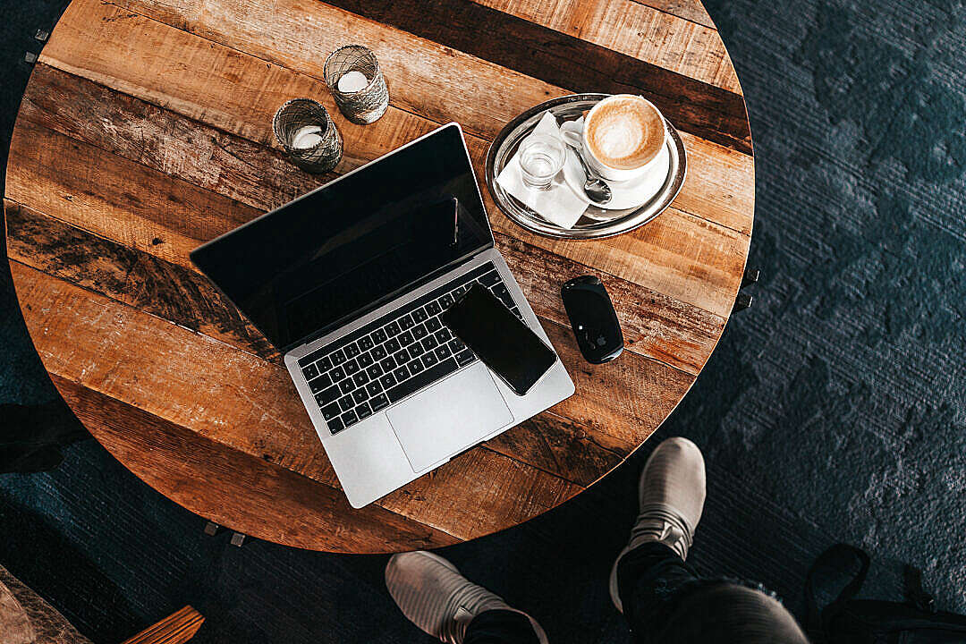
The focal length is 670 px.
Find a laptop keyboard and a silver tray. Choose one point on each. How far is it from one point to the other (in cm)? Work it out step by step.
Laptop keyboard: pixel (394, 354), depth ≈ 79.0 cm
Silver tray: pixel (594, 214), depth ≈ 80.2 cm
Offset in the image plane ≈ 29.4 cm
Depth offset = 80.2 − 79.0 = 1.2 cm
Total distance = √(offset in the image plane² + depth offset²) = √(29.4² + 1.2²) = 29.4 cm
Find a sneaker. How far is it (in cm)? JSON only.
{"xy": [666, 501], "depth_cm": 114.3}
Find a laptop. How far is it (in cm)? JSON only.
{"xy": [383, 312], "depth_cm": 79.4}
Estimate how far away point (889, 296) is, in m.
1.284
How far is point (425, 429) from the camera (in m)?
0.780
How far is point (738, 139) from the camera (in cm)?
82.7
